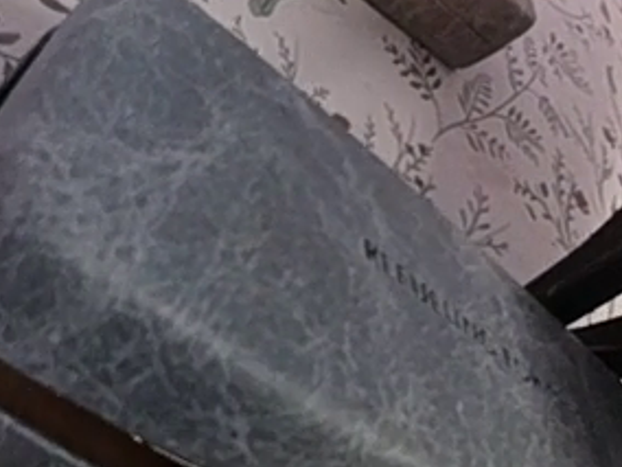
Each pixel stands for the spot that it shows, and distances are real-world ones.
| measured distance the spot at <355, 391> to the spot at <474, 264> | 5.4 cm |
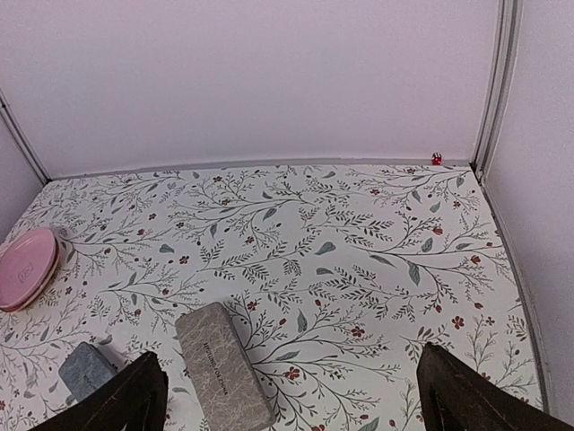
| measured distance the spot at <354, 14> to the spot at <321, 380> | 51.1 cm |
